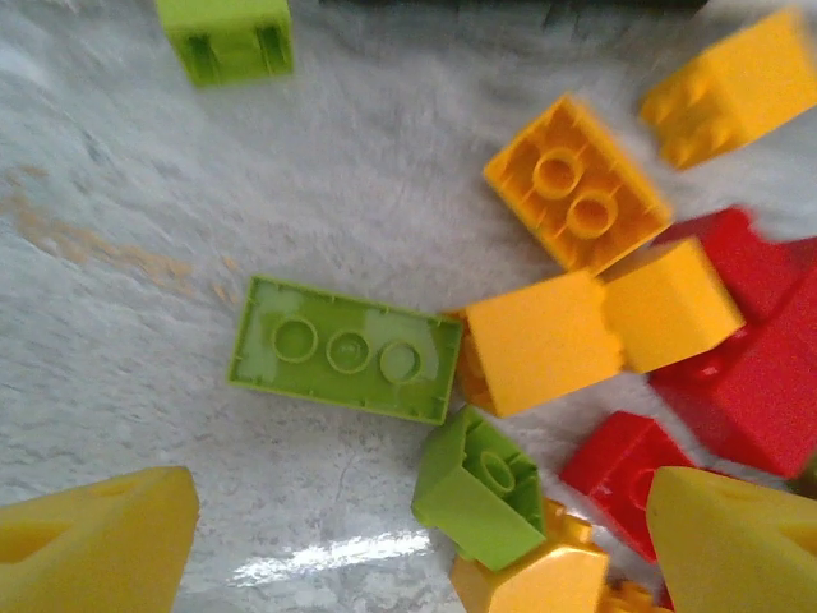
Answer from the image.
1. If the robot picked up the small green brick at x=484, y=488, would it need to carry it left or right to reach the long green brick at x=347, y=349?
left
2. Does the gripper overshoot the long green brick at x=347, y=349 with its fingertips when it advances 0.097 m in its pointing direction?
yes
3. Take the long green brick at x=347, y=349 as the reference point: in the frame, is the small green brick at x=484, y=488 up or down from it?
down
